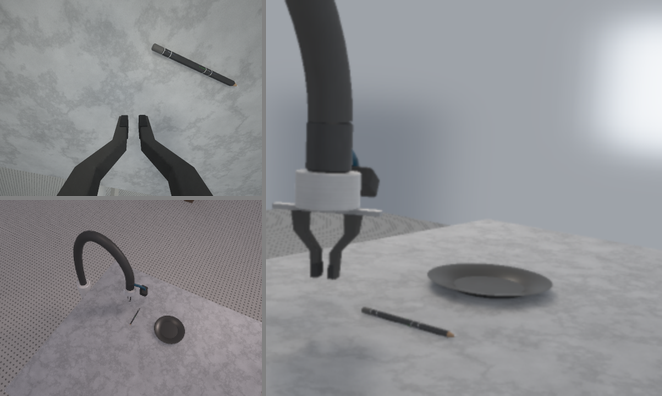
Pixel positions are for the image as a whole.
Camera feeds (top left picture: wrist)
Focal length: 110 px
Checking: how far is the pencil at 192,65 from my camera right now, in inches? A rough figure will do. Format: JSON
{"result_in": 5}
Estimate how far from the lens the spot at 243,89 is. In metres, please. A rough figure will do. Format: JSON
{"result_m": 0.16}
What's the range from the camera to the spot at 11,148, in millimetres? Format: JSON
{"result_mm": 215}
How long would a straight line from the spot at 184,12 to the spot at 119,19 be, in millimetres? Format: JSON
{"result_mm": 69}
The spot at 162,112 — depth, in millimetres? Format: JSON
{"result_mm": 176}
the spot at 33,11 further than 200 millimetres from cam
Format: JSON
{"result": false}
